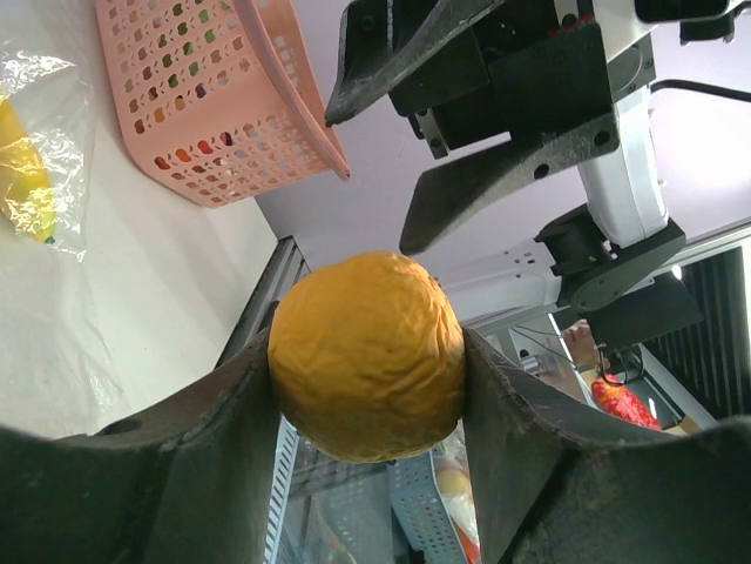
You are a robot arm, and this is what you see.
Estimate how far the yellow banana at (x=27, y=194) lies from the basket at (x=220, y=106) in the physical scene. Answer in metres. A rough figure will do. Straight line: 0.17 metres.
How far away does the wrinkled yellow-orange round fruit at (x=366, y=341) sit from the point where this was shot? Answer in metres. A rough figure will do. It's about 0.11 metres away.
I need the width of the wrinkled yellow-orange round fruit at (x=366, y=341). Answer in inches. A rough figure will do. About 2 inches.
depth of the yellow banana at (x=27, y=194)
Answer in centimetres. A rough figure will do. Close to 27 centimetres.
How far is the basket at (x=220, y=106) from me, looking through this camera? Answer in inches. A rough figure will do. 15 inches or so.
